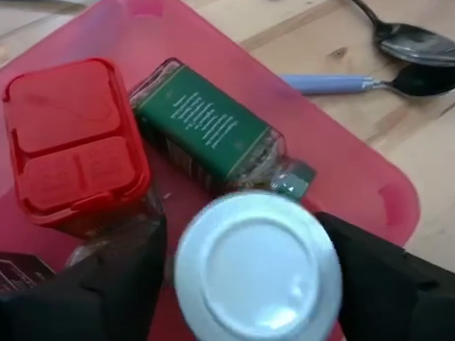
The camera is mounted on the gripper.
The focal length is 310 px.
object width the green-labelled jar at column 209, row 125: 48 mm
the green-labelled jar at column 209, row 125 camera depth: 163 mm
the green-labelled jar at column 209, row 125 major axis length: 105 mm
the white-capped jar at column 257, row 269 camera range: 80 mm
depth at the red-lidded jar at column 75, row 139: 114 mm
